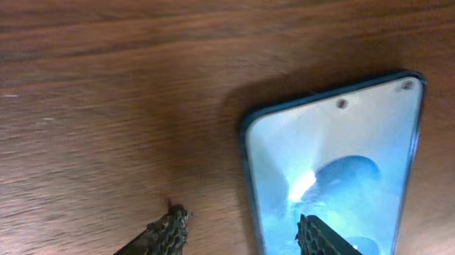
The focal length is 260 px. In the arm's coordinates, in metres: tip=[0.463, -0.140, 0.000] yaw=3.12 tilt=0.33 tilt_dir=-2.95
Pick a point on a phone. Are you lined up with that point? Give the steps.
Phone: at (328, 142)
Spot straight below the gripper: (235, 209)
Error right in the picture ~ 0.032 m
Error up in the picture ~ 0.030 m
Picture right, in the arm's axes = (cos(yaw), sin(yaw)) = (cos(3.12), sin(3.12)) = (-1.000, 0.022)
Picture up, in the arm's axes = (-sin(yaw), cos(yaw)) = (-0.022, -1.000)
Move = error right * picture right + error up * picture up = 0.032 * (-1.000, 0.022) + 0.030 * (-0.022, -1.000) = (-0.033, -0.029) m
New position = tip + move = (0.463, -0.140) + (-0.033, -0.029) = (0.430, -0.169) m
Distance to move = sqrt((-0.033)**2 + (-0.029)**2) = 0.044 m
Lined up (within 0.02 m)? 0.044 >= 0.02, so no
